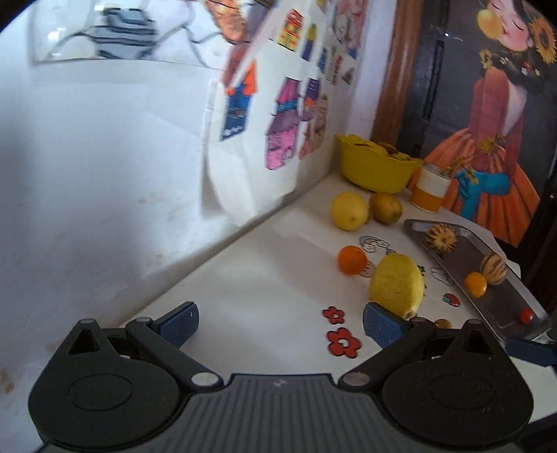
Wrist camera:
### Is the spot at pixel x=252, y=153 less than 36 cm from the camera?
Yes.

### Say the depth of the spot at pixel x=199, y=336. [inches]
5.8 in.

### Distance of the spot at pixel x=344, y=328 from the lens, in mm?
202 mm.

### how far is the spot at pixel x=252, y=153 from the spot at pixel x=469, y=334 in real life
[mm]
225 mm.

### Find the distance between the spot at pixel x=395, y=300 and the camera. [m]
0.192 m.

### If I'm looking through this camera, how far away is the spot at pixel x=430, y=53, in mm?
585 mm.

